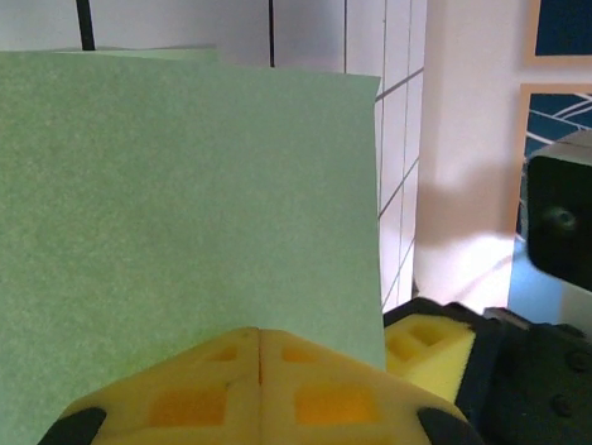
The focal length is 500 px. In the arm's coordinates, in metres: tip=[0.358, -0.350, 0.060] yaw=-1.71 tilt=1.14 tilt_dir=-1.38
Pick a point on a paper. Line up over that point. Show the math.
Paper: at (160, 231)
Where the gripper would land: (201, 341)
Offset right in the image ≈ -0.003 m
Offset up in the image ≈ 0.023 m
Image right, in the arm's axes = (cos(yaw), sin(yaw)) = (cos(-1.71), sin(-1.71)) = (-0.139, -0.990)
Image up, in the arm's axes = (-sin(yaw), cos(yaw)) = (0.990, -0.139)
Move = offset right × image right + offset up × image up = -0.003 × (-0.139, -0.990) + 0.023 × (0.990, -0.139) = (0.023, 0.000) m
Goal = tip + move = (0.358, -0.350) + (0.023, 0.000) = (0.381, -0.350) m
Length of the move = √(0.023² + 0.000²) = 0.023 m
Lined up before moving (within 0.02 m)? 0.023 ≥ 0.02, so no
